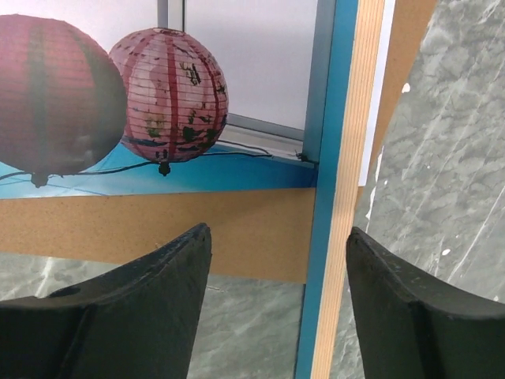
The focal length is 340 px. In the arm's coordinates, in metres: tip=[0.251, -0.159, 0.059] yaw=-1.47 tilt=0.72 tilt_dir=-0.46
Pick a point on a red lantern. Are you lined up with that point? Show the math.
Red lantern: pixel (166, 65)
Where the gripper would land, going straight down: (247, 201)
Error right in the image ≈ -0.036 m
Error up in the image ≈ 0.069 m
Image right, in the arm's axes = (cos(yaw), sin(yaw)) = (cos(-1.47), sin(-1.47)) = (0.101, -0.995)
Image up, in the arm's axes = (-sin(yaw), cos(yaw)) = (0.995, 0.101)
Move = error right · image right + error up · image up = -0.036 · (0.101, -0.995) + 0.069 · (0.995, 0.101) = (0.065, 0.043) m
New position = tip + move = (0.251, -0.159) + (0.065, 0.043) = (0.316, -0.116) m
Length of the move = √(0.065² + 0.043²) = 0.078 m
Lined up (within 0.02 m)? 0.078 ≥ 0.02, so no
